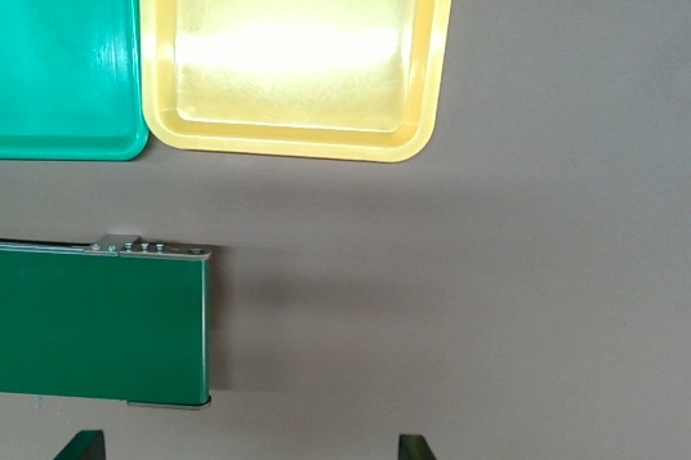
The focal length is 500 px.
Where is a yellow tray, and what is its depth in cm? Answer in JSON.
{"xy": [279, 53], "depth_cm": 45.9}
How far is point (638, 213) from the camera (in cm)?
49.0
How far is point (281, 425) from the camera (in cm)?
57.8
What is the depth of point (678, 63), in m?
0.450
